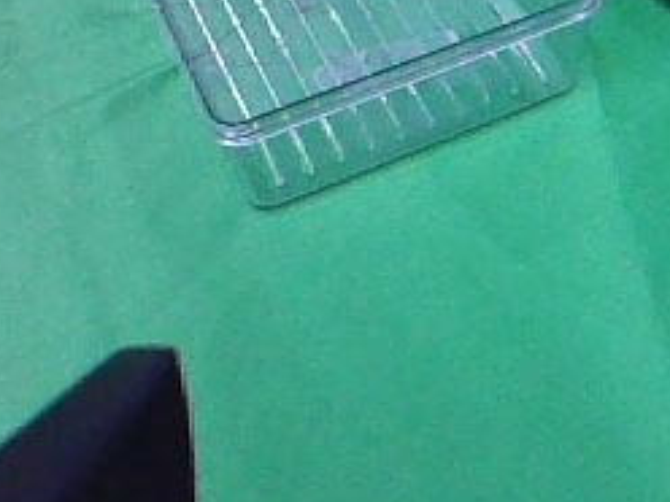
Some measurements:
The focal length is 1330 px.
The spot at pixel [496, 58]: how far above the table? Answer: 3.3cm.
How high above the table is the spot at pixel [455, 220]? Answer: 0.0cm.
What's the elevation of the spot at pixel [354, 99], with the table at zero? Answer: 4.5cm.
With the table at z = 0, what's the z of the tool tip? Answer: 24.4cm.
